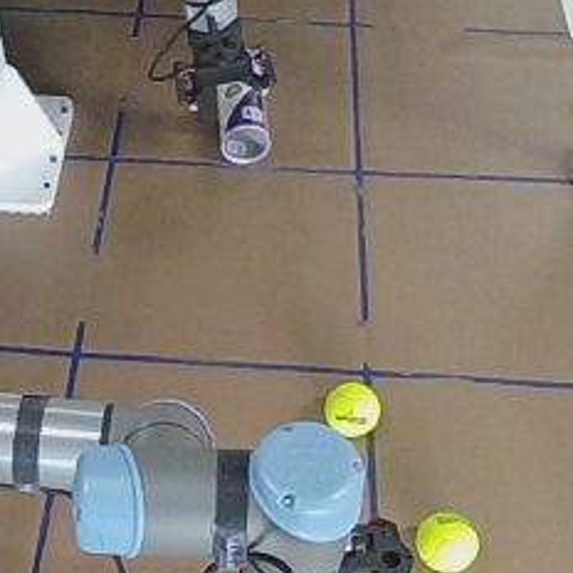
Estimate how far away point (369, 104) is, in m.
1.564
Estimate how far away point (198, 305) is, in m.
1.305
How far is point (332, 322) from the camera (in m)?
1.288
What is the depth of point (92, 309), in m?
1.302
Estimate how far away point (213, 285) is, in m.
1.329
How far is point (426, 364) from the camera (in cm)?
124.5
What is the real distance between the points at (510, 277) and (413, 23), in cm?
64.0
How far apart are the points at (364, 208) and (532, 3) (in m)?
0.671
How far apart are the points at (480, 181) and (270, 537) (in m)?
1.039
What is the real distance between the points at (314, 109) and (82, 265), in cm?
51.7
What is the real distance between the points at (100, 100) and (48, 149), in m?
0.172
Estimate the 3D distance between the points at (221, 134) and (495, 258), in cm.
47.8
